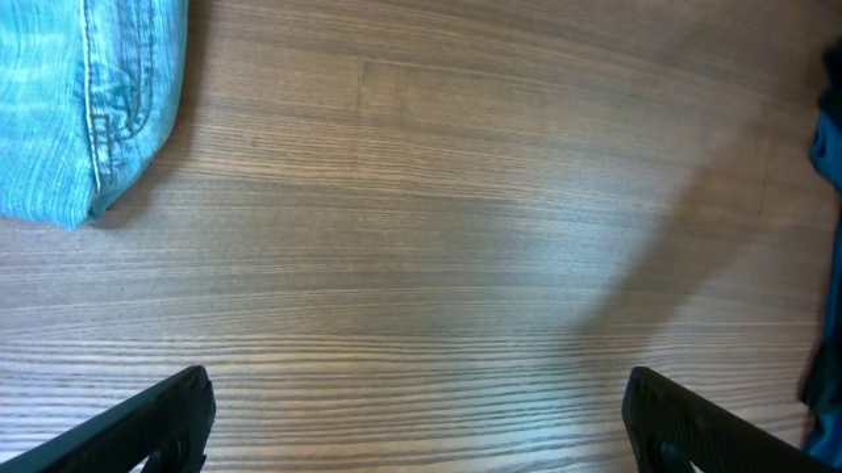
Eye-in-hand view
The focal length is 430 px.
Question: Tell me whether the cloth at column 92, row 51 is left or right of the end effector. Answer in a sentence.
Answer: With the gripper as reference, the cloth at column 92, row 51 sits to the left.

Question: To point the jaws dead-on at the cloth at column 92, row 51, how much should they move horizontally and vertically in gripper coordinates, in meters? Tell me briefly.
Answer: It's 0.188 m to the left and 0.062 m up.

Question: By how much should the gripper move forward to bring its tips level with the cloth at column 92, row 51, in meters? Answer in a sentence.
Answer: In the pointing direction, the distance still to close between the jaws and the cloth at column 92, row 51 is 0.193 m.

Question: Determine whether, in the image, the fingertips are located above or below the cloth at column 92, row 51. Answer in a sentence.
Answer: The fingertips appear below the cloth at column 92, row 51 in the image.

